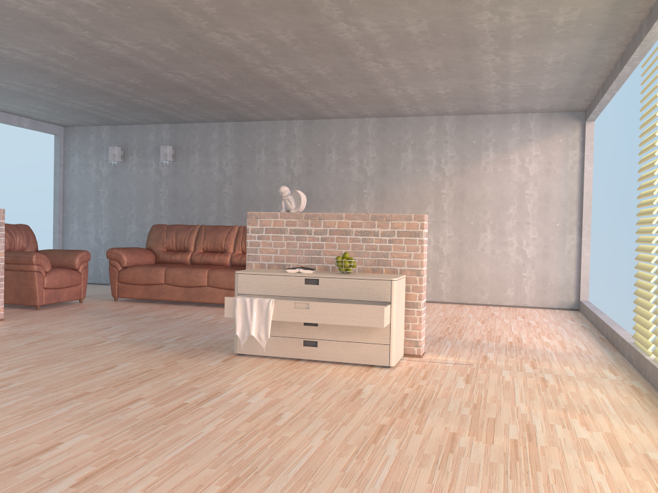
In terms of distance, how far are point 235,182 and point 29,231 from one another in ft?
9.24

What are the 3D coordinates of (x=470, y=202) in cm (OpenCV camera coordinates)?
(185, -57, 794)

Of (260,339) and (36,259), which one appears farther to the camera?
(36,259)

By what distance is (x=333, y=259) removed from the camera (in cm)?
444

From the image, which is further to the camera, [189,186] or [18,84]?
[189,186]

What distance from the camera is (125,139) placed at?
9.36 m

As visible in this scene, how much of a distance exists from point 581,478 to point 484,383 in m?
1.45

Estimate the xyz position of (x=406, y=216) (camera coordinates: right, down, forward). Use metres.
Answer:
(0.58, -0.22, 4.51)

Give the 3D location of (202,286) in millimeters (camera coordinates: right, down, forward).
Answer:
(-1466, 460, 7106)

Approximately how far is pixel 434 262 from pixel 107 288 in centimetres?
474

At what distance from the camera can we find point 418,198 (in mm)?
8130

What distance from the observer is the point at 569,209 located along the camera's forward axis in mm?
7613

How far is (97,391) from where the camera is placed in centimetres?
339

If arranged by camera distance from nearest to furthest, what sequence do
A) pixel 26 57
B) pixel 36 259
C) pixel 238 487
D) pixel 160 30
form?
pixel 238 487 < pixel 160 30 < pixel 26 57 < pixel 36 259

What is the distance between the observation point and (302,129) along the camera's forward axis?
337 inches

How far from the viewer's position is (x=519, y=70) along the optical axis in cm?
574

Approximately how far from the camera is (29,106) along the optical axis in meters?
8.04

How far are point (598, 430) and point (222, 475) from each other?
1789 mm

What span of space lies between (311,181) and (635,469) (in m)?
6.55

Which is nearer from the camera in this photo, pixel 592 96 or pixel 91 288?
pixel 592 96

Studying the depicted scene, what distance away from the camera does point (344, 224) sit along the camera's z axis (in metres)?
4.64

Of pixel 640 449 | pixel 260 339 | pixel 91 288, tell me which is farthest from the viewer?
pixel 91 288

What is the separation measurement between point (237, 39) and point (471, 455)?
12.5 feet
